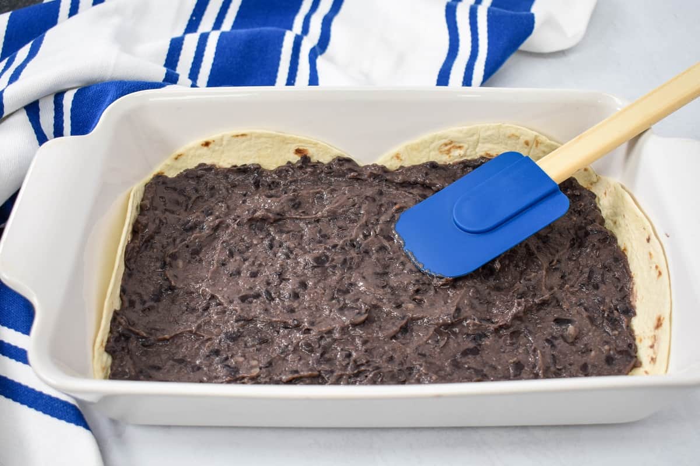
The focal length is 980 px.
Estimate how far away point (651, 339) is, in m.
0.52
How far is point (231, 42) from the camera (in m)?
0.67
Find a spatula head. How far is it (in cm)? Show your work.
Location: (480, 216)
Endpoints: (406, 251), (553, 181)
Span in the image = √((553 − 406)² + (251 − 181)²) = 163 px
Physical span ≈ 9.1 cm
Depth = focal length × physical span ÷ span in the image = 980 × 9.1 ÷ 163 = 54.7 cm
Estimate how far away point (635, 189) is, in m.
0.56
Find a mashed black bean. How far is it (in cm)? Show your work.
Location: (354, 287)
Endpoints: (127, 270), (631, 304)
Span in the image = √((631 − 127)² + (304 − 270)²) = 505 px
Physical span ≈ 27.9 cm
Depth = focal length × physical span ÷ span in the image = 980 × 27.9 ÷ 505 = 54.1 cm
